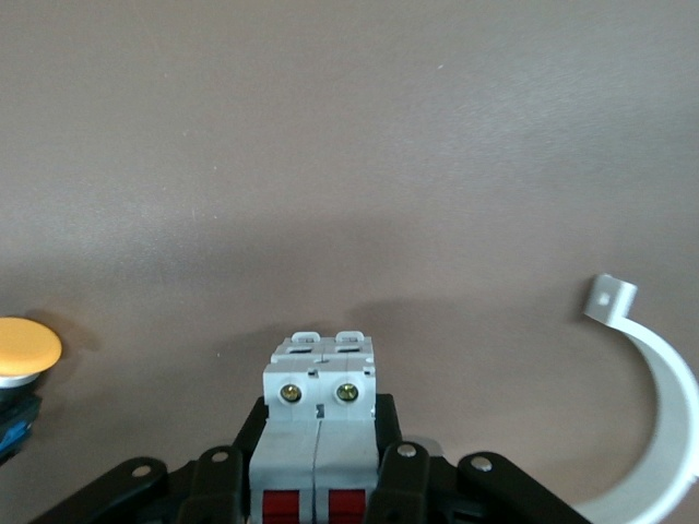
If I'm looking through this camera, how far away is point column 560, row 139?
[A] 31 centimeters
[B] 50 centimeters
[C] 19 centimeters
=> C
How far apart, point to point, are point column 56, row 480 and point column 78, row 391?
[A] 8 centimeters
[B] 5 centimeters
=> B
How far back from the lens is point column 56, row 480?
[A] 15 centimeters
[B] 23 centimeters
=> B
